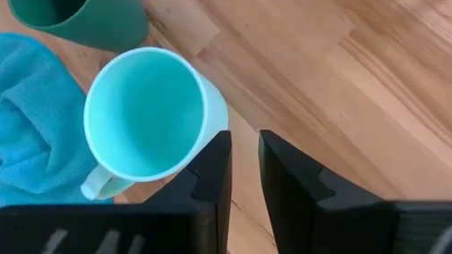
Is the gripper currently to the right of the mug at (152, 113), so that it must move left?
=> Yes
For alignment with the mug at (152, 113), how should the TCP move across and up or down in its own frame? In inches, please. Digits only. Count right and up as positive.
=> (-2.9, -2.2)
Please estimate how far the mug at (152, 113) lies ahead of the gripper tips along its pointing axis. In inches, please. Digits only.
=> 5.9
